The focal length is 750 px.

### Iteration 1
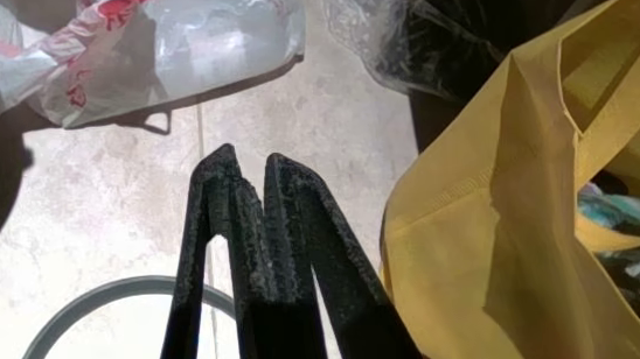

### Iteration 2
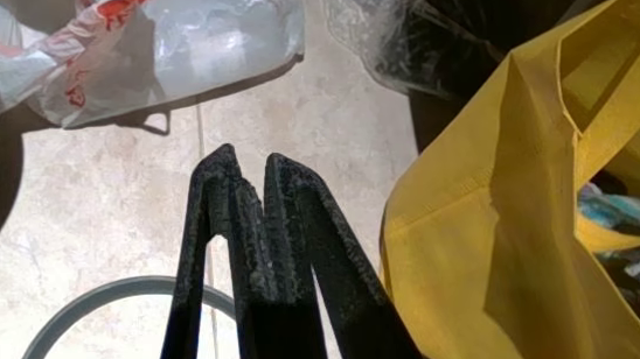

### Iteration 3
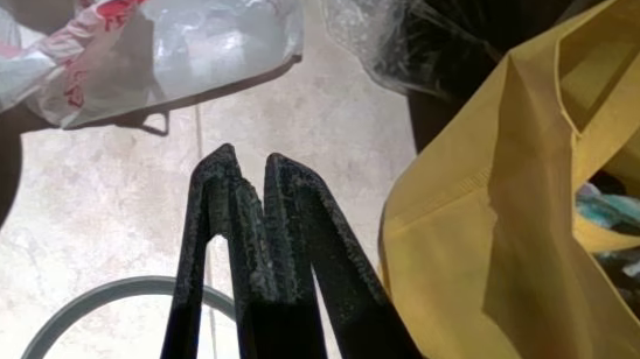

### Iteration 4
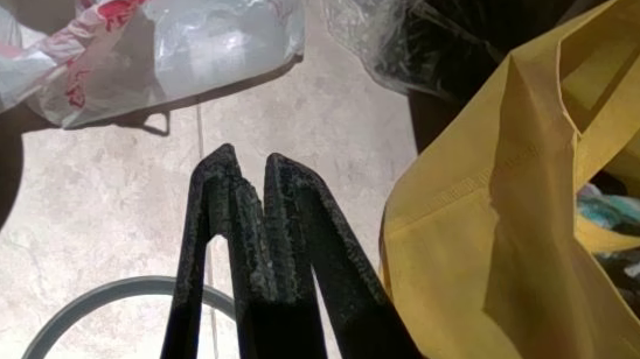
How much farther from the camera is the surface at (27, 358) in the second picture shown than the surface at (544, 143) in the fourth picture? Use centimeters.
13.8 centimetres
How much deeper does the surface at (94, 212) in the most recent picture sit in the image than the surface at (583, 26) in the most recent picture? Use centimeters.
27.1 centimetres
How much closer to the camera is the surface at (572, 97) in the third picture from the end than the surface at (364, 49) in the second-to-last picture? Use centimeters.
29.2 centimetres
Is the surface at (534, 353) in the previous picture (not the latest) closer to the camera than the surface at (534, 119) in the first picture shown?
no
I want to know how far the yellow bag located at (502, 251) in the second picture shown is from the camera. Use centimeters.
58.1 centimetres
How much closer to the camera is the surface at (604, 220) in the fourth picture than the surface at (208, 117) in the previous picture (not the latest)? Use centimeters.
20.4 centimetres
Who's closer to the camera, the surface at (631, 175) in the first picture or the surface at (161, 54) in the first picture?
the surface at (631, 175) in the first picture
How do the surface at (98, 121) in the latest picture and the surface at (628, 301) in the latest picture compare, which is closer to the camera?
the surface at (628, 301) in the latest picture
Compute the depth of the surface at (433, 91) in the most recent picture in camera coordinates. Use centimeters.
76.8 centimetres
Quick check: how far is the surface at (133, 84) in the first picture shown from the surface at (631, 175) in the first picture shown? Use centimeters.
41.1 centimetres
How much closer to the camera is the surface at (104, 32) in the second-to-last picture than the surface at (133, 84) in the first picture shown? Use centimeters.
13.4 centimetres
